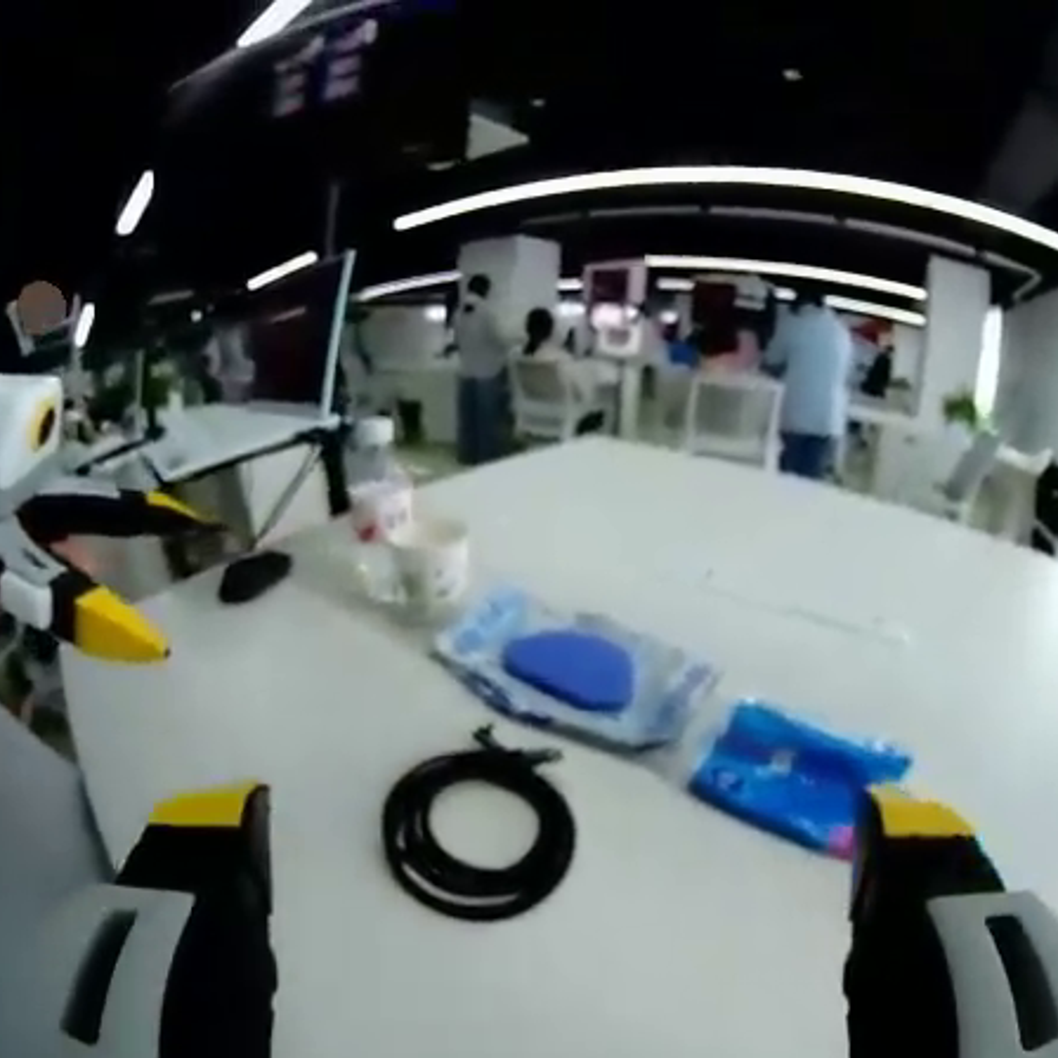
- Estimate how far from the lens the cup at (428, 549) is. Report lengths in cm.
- Approx. 40.8 centimeters
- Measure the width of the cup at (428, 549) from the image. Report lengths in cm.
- Approx. 6.7 centimeters
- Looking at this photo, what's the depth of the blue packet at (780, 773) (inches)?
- Approx. 10.9 inches
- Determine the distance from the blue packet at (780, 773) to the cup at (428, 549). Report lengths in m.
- Approx. 0.317 meters
